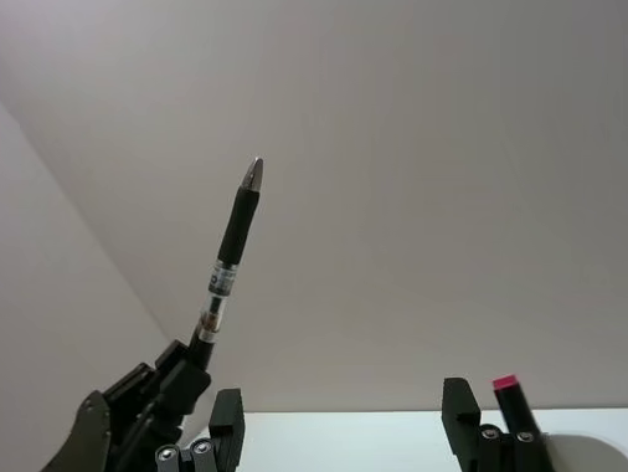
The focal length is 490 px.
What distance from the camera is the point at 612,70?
0.27m

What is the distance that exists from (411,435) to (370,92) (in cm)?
34.8

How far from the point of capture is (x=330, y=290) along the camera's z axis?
522 mm

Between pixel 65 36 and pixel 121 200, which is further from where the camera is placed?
pixel 121 200

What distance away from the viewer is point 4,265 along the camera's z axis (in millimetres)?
776

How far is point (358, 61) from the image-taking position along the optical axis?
1.204 ft

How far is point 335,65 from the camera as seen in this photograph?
38.1 centimetres

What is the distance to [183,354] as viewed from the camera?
0.865ft

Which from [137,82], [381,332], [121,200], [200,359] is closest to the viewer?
[200,359]

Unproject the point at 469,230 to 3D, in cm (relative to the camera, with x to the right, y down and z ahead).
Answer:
(12.2, -0.4, 37.9)

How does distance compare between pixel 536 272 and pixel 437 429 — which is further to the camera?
pixel 437 429

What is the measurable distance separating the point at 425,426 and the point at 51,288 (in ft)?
2.09

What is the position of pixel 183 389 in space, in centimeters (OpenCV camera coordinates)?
(-6.9, 8.1, 25.8)

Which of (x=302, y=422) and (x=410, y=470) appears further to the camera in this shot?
(x=302, y=422)

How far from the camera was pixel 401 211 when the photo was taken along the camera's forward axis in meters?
0.41

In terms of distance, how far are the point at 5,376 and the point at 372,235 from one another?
2.066ft

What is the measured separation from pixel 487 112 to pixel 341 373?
1.221ft

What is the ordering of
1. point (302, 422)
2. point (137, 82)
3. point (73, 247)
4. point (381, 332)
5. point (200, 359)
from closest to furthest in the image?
point (200, 359) → point (381, 332) → point (137, 82) → point (302, 422) → point (73, 247)

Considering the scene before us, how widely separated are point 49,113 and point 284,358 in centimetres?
49.0

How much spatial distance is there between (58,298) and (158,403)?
0.65 meters

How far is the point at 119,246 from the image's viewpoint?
810 millimetres

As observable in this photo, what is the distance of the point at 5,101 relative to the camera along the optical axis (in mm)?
790

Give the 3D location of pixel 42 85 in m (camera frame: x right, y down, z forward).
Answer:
(-0.374, -0.208, 0.691)
